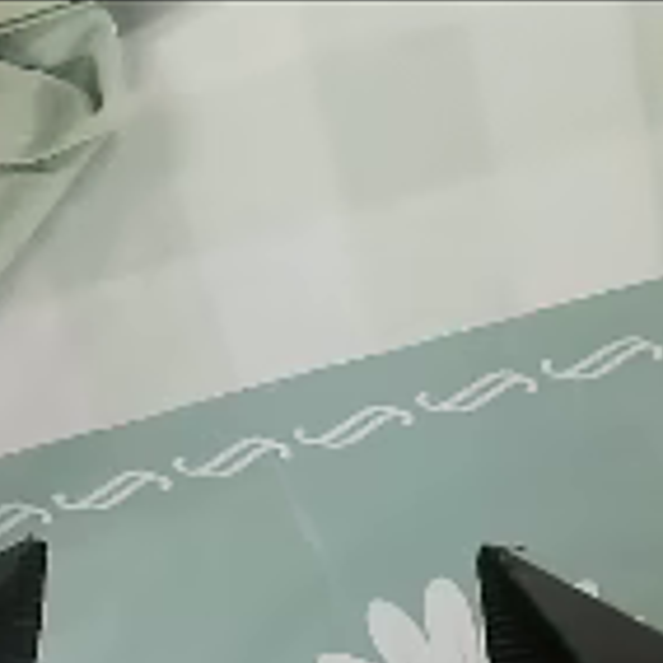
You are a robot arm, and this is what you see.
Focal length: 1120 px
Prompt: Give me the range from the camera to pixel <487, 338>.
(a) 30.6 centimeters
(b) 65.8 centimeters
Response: a

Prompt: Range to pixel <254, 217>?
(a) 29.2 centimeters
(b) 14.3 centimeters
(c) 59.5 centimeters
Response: a

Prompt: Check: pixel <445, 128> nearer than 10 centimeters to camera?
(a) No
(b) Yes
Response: a

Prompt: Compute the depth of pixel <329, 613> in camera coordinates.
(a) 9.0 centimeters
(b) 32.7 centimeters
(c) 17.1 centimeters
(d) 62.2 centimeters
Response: b

